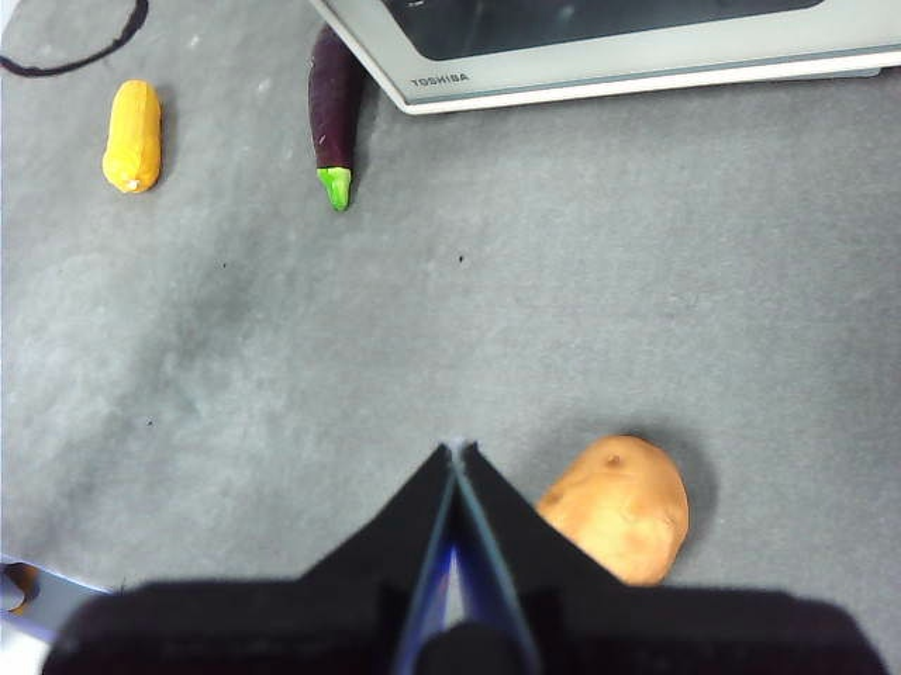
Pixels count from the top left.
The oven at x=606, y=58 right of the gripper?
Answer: yes
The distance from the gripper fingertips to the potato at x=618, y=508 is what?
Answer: 16.6 cm
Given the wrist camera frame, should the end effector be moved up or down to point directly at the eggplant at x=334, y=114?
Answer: up
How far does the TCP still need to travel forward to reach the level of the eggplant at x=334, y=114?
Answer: 37.9 cm
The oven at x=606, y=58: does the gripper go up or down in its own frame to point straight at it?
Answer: up
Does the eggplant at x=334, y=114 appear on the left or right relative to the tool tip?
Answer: left
